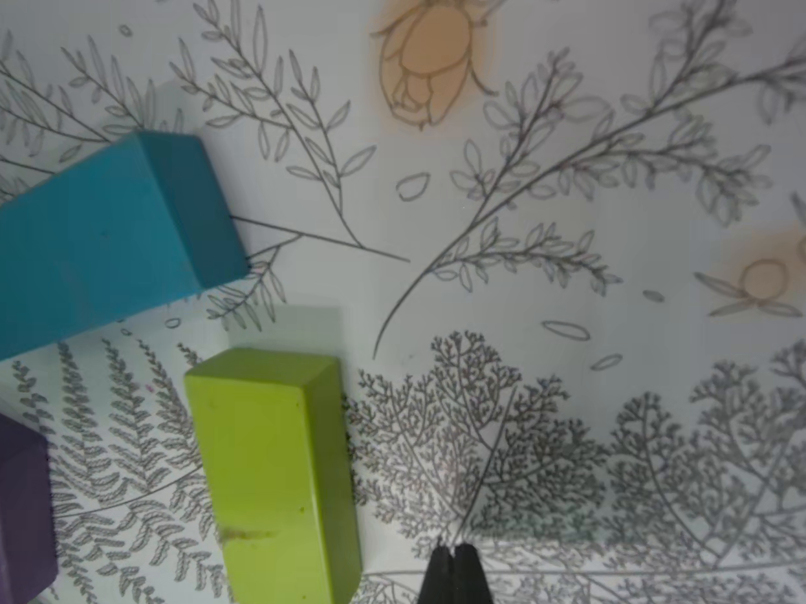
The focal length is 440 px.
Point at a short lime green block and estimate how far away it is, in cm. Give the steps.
Pixel: (276, 481)
Opposite edges: (211, 495), (352, 480)
Size in pixels = √((352 − 211)² + (495 − 480)²) = 142 px
Actual size ≈ 3.2 cm
Distance = focal length × actual size / size in pixels = 440 × 3.2 / 142 = 9.9 cm
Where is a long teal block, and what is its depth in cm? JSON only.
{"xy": [68, 246], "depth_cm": 9.1}
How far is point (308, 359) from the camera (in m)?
0.098
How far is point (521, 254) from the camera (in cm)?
8.2
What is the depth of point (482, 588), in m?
0.079
